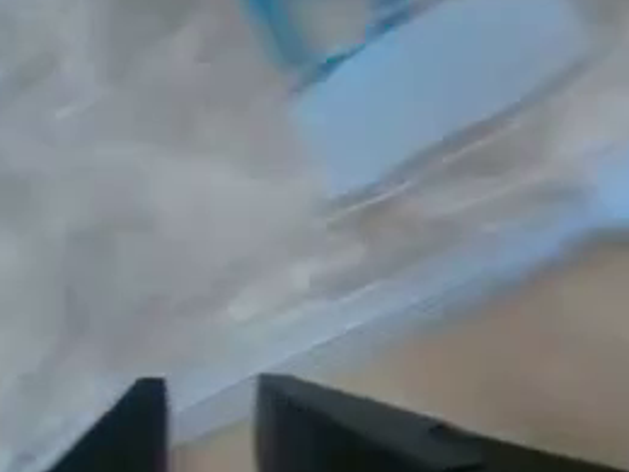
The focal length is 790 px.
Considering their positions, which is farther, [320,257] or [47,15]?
[47,15]

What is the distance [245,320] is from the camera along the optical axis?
15.1 cm

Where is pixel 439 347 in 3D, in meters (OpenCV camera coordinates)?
(0.019, 0.017, 0.129)

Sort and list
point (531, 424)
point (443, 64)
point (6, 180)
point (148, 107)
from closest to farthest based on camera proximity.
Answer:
point (531, 424) → point (443, 64) → point (148, 107) → point (6, 180)

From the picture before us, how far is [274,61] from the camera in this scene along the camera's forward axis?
0.160 metres

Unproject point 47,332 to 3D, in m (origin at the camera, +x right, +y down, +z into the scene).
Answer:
(-0.065, 0.024, 0.182)

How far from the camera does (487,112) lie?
0.133m

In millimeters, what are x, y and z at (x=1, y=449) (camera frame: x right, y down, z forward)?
(-78, 53, 183)

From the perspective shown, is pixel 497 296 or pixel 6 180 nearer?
pixel 497 296

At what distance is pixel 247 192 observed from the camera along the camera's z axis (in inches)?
6.18

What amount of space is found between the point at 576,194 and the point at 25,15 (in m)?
0.162

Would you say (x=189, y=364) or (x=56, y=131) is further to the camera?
(x=56, y=131)

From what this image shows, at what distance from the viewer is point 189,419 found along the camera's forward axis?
0.501 ft

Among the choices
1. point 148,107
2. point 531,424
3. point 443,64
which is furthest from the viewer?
point 148,107

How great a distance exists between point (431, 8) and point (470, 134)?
0.025m

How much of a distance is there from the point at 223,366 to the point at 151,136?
0.188ft

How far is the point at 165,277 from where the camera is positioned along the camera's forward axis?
0.164m

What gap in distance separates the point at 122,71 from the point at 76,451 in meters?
0.128

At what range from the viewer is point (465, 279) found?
0.423 feet

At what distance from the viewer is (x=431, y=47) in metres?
0.141

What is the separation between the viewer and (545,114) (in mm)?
128

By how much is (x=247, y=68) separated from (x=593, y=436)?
0.307ft

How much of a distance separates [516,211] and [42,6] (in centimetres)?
14.8
